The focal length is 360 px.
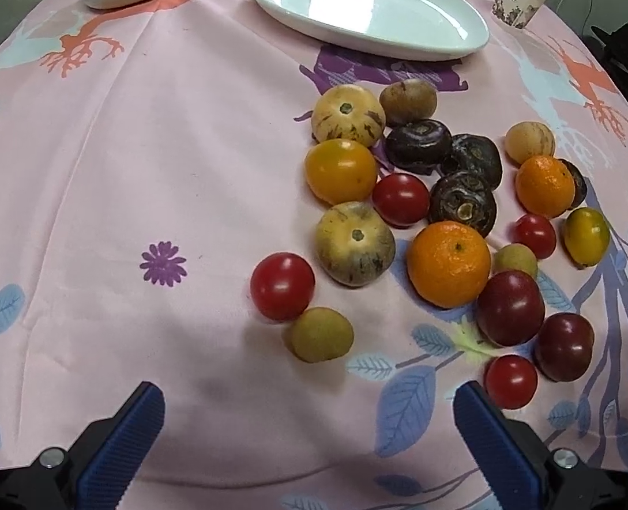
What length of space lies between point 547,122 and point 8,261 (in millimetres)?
462

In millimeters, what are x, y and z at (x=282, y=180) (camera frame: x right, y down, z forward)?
(-19, -45, 209)

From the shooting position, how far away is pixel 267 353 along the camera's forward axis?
0.16 metres

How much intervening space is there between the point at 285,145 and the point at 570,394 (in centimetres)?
24.6

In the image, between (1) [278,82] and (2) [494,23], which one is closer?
(1) [278,82]

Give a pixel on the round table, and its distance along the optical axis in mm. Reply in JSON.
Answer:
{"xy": [134, 204], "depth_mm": 189}

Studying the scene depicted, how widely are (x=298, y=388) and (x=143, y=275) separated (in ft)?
0.32

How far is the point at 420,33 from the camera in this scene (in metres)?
0.31

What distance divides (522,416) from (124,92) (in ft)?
1.15

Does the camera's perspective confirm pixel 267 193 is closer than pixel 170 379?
No

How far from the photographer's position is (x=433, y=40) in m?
0.30

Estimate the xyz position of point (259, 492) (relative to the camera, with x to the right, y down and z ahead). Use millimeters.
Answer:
(-25, 107, 133)

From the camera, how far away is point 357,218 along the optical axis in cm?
17.2

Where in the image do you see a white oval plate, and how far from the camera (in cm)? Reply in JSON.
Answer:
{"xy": [368, 6], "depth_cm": 32.3}

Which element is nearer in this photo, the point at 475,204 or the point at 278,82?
the point at 475,204

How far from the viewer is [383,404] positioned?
0.518 feet

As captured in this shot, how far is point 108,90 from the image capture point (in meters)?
0.23

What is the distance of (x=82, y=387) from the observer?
0.14m

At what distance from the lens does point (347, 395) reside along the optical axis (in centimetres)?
15.8
